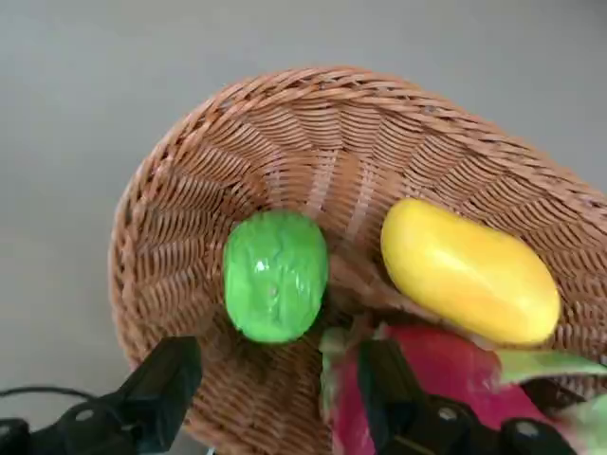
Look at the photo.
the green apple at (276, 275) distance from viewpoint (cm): 19.3
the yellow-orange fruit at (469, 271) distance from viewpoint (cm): 20.5
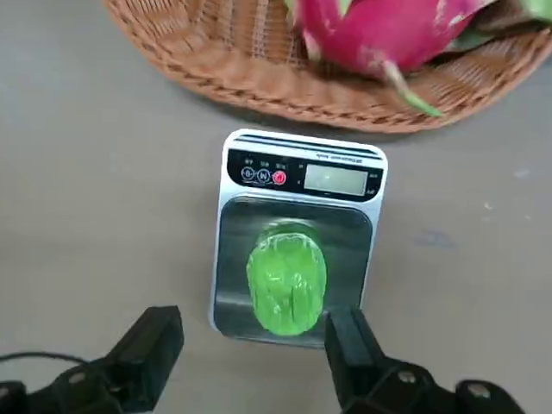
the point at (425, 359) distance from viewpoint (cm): 35.5
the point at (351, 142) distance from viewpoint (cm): 29.3
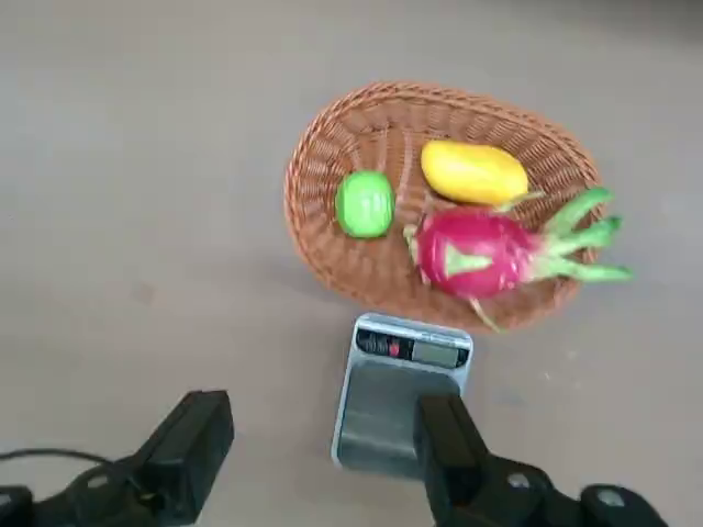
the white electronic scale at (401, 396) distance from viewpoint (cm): 52.8
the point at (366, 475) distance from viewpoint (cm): 56.4
